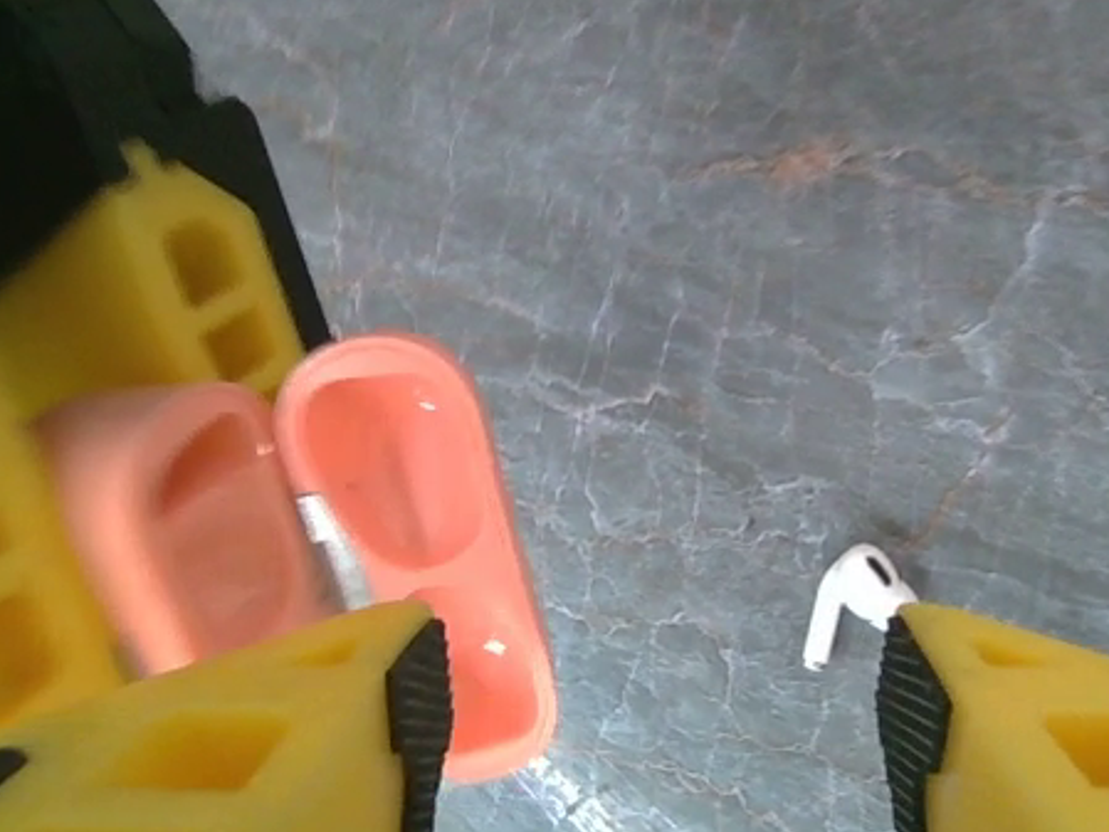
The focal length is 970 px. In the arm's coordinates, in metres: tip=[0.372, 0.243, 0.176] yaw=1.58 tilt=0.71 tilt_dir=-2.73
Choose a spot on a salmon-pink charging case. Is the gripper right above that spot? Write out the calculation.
Salmon-pink charging case: at (381, 423)
Spot straight below the gripper: (861, 545)
Offset right in the image ≈ -0.034 m
Offset up in the image ≈ 0.022 m
Image right, in the arm's axes = (cos(yaw), sin(yaw)) = (cos(1.58), sin(1.58)) = (-0.009, 1.000)
Image up, in the arm's axes = (-sin(yaw), cos(yaw)) = (-1.000, -0.009)
Move = offset right * image right + offset up * image up = -0.034 * (-0.009, 1.000) + 0.022 * (-1.000, -0.009) = (-0.022, -0.034) m
Goal = tip + move = (0.372, 0.243) + (-0.022, -0.034) = (0.350, 0.209) m
Distance to move = sqrt((-0.022)^2 + (-0.034)^2) = 0.040 m
Lined up (within 0.02 m)? 0.040 >= 0.02, so no
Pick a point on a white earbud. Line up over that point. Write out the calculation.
White earbud: at (863, 583)
Spot straight below the gripper: (861, 545)
Offset right in the image ≈ 0.000 m
Offset up in the image ≈ -0.008 m
Image right, in the arm's axes = (cos(yaw), sin(yaw)) = (cos(1.58), sin(1.58)) = (-0.009, 1.000)
Image up, in the arm's axes = (-sin(yaw), cos(yaw)) = (-1.000, -0.009)
Move = offset right * image right + offset up * image up = 0.000 * (-0.009, 1.000) + (-0.008) * (-1.000, -0.009) = (0.008, 0.000) m
Goal = tip + move = (0.372, 0.243) + (0.008, 0.000) = (0.380, 0.243) m
Distance to move = sqrt(0.008^2 + 0.000^2) = 0.008 m
Lined up before moving (within 0.02 m)? 0.008 < 0.02, so yes
